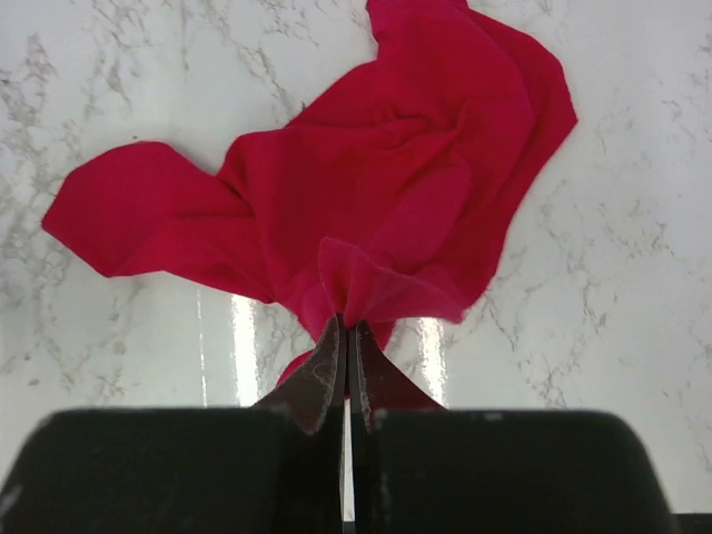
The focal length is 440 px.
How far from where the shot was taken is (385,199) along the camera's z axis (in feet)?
1.238

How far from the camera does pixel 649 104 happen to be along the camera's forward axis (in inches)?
15.14

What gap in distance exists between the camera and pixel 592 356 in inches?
15.07

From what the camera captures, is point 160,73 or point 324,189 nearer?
point 324,189

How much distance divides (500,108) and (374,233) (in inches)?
5.90

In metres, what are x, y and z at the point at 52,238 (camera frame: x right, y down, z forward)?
(-0.293, -0.029, 0.419)

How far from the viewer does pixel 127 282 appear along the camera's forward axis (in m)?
0.412

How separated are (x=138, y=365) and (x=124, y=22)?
0.332m

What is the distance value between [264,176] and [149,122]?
0.147m

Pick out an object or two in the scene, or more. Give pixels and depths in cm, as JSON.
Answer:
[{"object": "shirt", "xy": [378, 189], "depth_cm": 37.9}]

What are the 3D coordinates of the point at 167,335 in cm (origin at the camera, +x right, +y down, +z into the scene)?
(-17.6, 6.4, 40.9)

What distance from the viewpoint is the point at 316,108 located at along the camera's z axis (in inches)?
15.34

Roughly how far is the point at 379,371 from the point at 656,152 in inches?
16.11

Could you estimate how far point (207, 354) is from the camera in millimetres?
406

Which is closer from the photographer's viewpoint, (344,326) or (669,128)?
(344,326)

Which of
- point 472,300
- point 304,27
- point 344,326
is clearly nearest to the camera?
point 344,326

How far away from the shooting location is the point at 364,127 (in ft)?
1.257

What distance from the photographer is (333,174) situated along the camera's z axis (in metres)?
0.381
